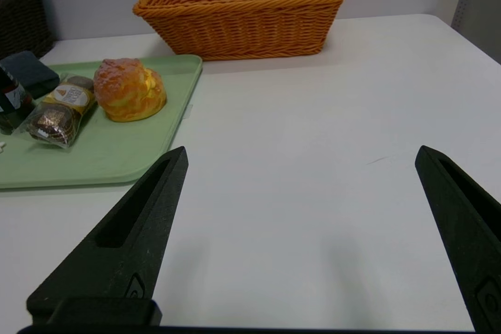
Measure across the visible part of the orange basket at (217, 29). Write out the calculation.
Real span ≈ 24.0 cm
Edge pixels: (155, 30), (328, 30)
Apparent span = 328 - 155 = 173 px
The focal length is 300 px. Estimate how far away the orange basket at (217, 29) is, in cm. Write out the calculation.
Depth = focal length * real span / apparent span = 300 * 24.0 / 173 = 41.6 cm
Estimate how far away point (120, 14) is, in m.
0.566
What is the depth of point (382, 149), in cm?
27.9
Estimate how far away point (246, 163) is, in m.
0.276
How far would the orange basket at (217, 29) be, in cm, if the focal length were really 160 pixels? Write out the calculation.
Depth = focal length * real span / apparent span = 160 * 24.0 / 173 = 22.2 cm
